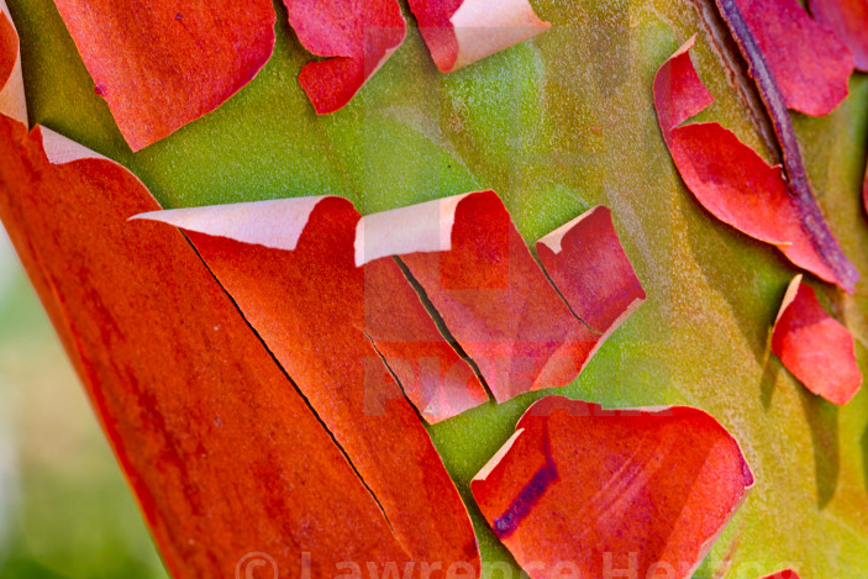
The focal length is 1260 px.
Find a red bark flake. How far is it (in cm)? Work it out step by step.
Location: (338, 348)
Edge pixels: (251, 205), (474, 575)
Apparent size = √((474 − 251)² + (575 − 205)²) = 432 px
Real size ≈ 4.9 cm
Distance = focal length × real size ÷ apparent size = 1260 × 4.9 ÷ 432 = 14.3 cm
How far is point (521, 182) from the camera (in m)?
0.14
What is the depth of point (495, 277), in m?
0.14
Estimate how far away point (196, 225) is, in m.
0.14
